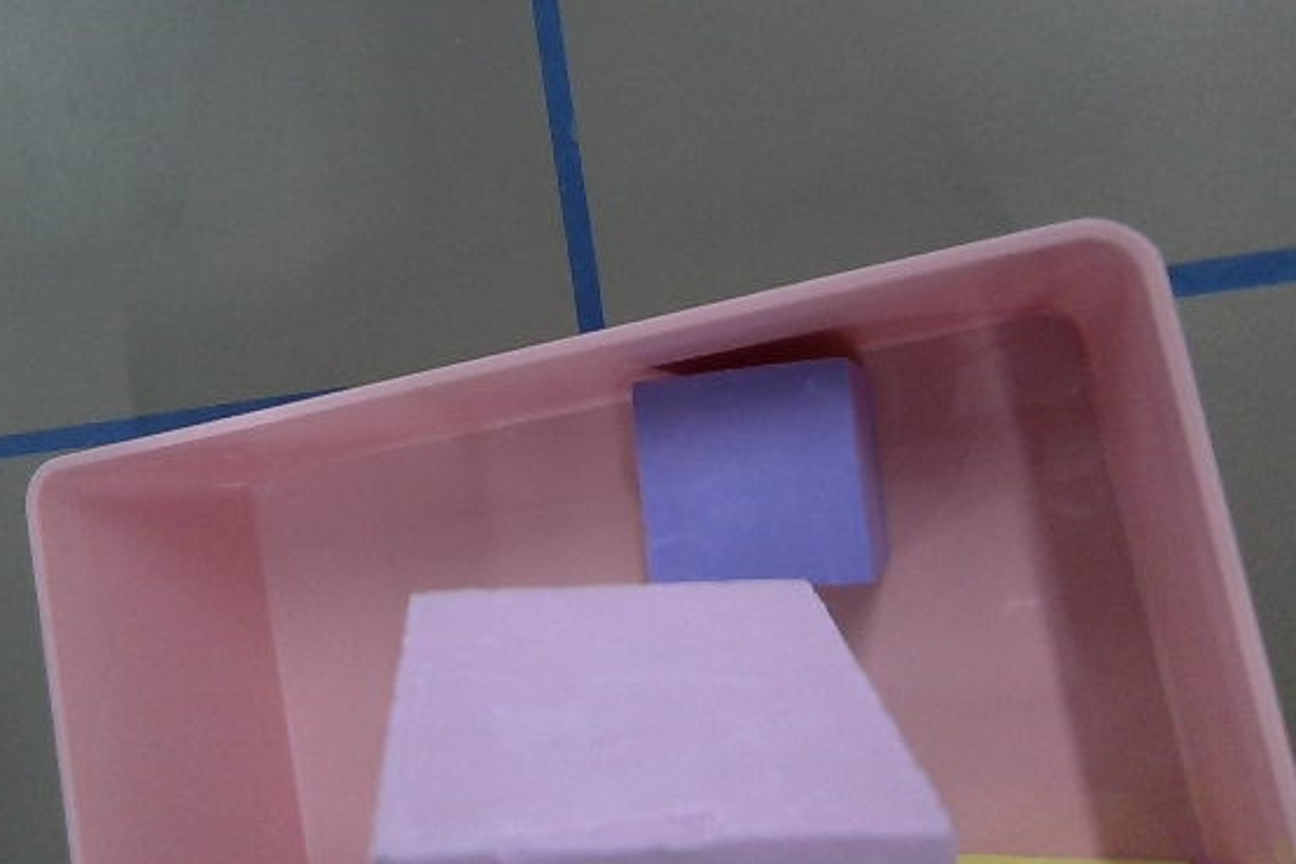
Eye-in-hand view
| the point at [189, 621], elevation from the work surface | 46 millimeters |
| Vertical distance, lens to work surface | 360 millimeters |
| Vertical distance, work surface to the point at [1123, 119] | 0 millimeters |
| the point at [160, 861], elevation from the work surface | 74 millimeters |
